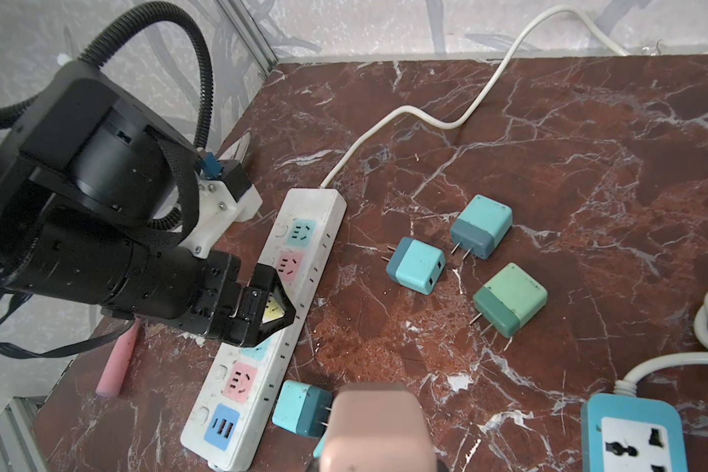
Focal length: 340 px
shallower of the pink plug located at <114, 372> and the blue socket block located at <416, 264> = blue socket block
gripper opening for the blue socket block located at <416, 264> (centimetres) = 5
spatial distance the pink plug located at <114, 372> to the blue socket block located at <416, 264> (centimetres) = 43
